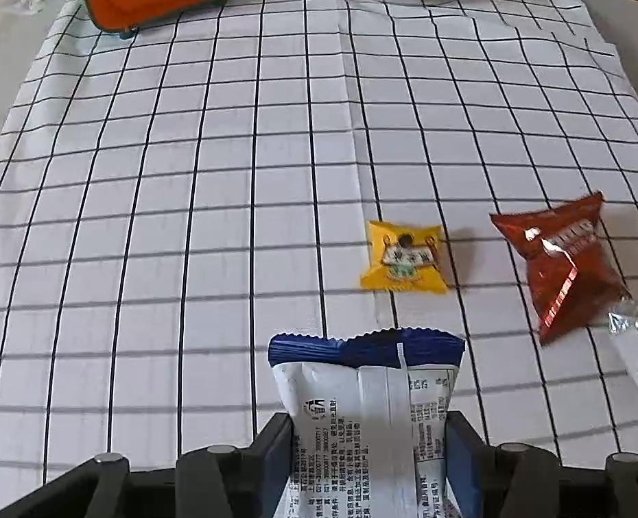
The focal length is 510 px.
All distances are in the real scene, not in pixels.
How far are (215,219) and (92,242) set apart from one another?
0.098 metres

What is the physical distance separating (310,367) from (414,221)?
9.76 inches

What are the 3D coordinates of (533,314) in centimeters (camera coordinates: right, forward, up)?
(15.0, 33.7, -3.8)

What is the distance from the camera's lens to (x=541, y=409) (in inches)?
11.85

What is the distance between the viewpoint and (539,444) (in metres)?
0.288

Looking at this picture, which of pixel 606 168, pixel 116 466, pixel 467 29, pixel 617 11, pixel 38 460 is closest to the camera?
pixel 116 466

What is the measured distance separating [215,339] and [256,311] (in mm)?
33

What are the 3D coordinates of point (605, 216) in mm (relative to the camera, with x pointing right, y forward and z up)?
(240, 386, 40)

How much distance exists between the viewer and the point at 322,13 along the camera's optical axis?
0.525 m

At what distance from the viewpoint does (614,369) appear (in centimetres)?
31.4

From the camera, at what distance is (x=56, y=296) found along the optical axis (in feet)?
1.123

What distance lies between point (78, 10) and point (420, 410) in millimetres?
618

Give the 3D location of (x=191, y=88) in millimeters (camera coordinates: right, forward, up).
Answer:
(-122, 458, 162)

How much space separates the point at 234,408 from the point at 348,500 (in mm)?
182

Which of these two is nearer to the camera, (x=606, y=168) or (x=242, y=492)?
(x=242, y=492)

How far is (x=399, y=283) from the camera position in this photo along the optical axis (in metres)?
0.339

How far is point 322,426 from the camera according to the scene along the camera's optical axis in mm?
142

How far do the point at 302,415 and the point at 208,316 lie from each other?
0.666 ft

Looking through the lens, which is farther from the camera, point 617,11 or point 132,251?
point 617,11

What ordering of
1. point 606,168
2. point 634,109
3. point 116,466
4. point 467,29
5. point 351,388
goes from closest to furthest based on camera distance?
point 116,466 < point 351,388 < point 606,168 < point 634,109 < point 467,29

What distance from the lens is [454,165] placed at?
0.410m

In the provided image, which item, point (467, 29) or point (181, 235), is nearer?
point (181, 235)

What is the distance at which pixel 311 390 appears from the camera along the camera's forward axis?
14.7 cm
